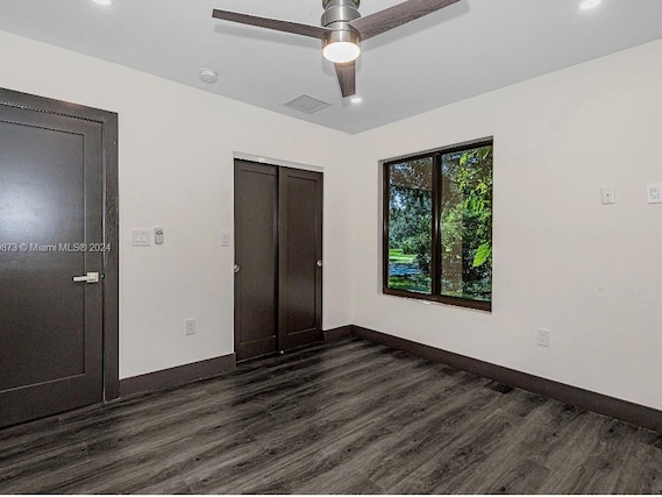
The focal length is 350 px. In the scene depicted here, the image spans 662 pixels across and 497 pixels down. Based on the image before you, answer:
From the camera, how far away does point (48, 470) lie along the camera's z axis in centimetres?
198

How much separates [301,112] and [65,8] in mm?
2098

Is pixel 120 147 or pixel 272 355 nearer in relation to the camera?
pixel 120 147

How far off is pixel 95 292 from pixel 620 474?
365cm

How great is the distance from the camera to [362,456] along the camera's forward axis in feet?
6.86

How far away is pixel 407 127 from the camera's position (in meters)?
3.92

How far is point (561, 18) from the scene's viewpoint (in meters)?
2.14

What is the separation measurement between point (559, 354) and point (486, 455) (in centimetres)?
121

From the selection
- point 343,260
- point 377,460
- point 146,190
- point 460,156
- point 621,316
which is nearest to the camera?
point 377,460

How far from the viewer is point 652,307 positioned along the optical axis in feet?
7.74

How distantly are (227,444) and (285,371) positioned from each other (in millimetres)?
1224

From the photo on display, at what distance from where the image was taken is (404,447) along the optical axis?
218 centimetres

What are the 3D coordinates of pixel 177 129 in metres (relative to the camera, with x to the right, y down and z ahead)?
(-1.37, -1.06, 3.17)

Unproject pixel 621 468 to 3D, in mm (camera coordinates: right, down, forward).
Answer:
(1647, 1243, 1943)

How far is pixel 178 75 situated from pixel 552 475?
3.87 meters

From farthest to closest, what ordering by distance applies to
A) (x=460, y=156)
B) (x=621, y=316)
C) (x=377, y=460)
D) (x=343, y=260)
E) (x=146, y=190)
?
(x=343, y=260) → (x=460, y=156) → (x=146, y=190) → (x=621, y=316) → (x=377, y=460)

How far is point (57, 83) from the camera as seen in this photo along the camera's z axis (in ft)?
8.61

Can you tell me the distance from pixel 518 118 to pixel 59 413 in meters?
4.35

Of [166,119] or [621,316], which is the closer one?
[621,316]

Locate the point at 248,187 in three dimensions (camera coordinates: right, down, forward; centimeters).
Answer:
(-87, -64, 372)

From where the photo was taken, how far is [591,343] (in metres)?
2.63

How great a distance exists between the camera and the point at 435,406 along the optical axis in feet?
8.88
